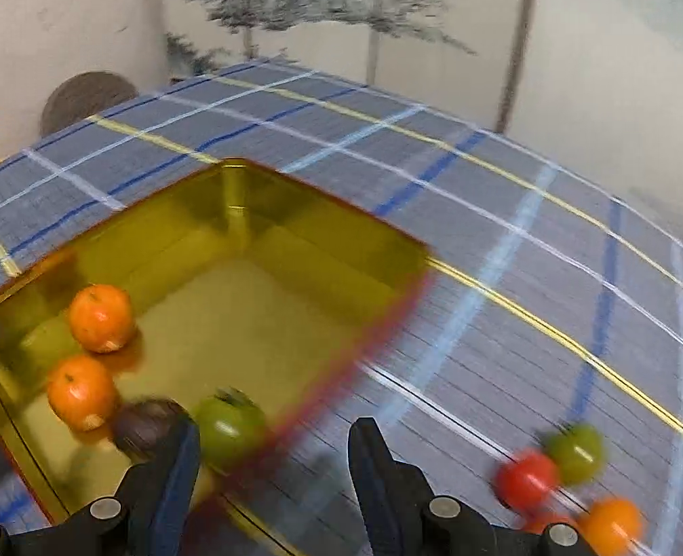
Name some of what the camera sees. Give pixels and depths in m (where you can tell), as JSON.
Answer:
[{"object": "red tomato", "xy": [527, 478], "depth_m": 0.169}, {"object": "gold tin tray", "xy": [310, 220], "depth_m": 0.295}, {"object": "green tomato", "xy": [232, 428], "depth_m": 0.162}, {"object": "orange fruit", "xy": [612, 527]}, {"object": "dark brown fruit", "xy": [147, 424], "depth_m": 0.162}]

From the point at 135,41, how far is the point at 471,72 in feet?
4.586

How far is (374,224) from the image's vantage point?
26.1 centimetres

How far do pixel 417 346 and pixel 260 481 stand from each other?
125mm

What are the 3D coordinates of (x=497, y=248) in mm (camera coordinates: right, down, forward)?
(134, -27, 339)

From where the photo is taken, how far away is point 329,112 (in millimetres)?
519

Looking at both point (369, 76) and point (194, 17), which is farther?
point (194, 17)

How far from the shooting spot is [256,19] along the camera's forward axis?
1.225 metres

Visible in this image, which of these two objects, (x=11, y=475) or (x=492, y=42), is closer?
(x=11, y=475)

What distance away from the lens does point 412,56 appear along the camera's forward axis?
38.58 inches

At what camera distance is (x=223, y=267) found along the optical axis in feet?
0.920

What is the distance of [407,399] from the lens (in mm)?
223

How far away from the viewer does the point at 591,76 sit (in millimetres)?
647

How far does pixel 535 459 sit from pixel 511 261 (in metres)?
0.188

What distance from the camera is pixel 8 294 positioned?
0.187m

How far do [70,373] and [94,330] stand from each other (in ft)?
0.110

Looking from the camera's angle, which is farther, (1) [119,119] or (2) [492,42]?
(2) [492,42]

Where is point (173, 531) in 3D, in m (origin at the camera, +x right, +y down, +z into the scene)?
(-0.033, 0.051, 0.068)
